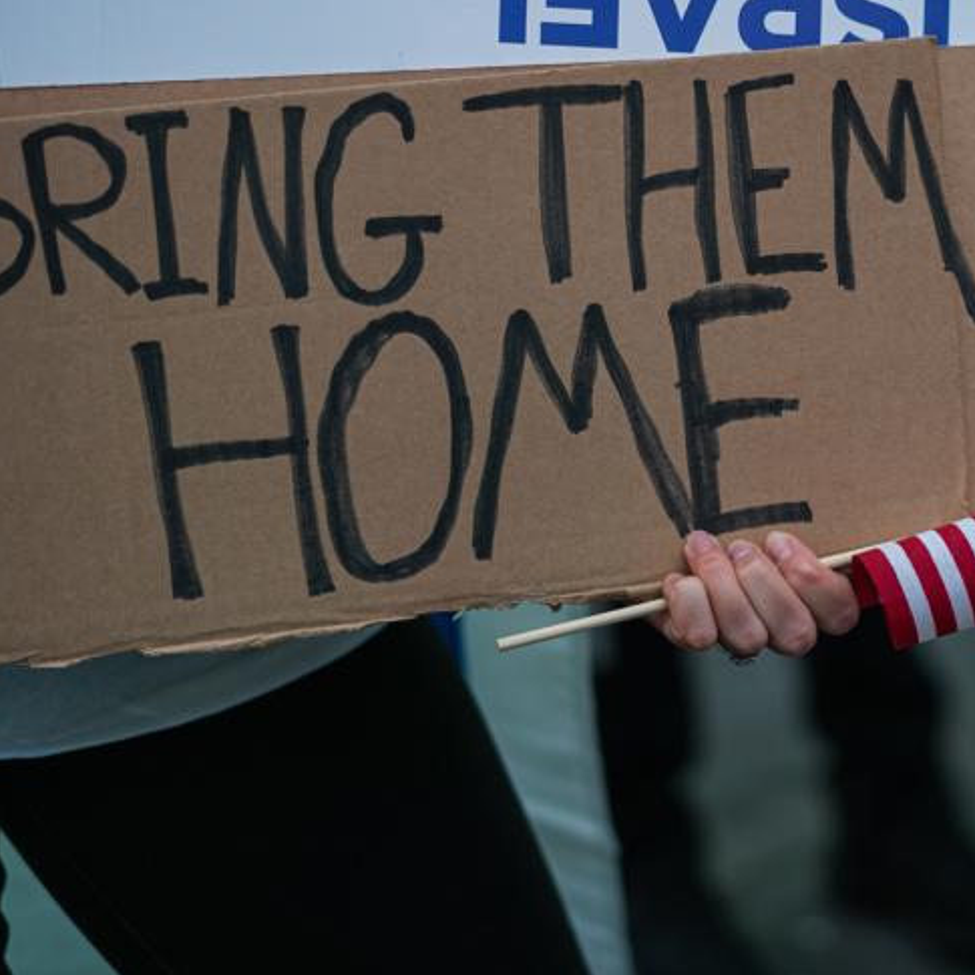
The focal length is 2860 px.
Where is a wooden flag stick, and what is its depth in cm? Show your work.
Location: (632, 610)
Edges: (499, 642), (869, 545)
Size in the image = sqrt((869 - 499)^2 + (642 - 545)^2) = 383 px
Physical size ≈ 15.0 cm
Depth = focal length * physical size / size in the image = 2860 * 15.0 / 383 = 112.0 cm
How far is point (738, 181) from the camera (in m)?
1.120
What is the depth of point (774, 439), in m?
1.121
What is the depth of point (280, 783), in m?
1.157
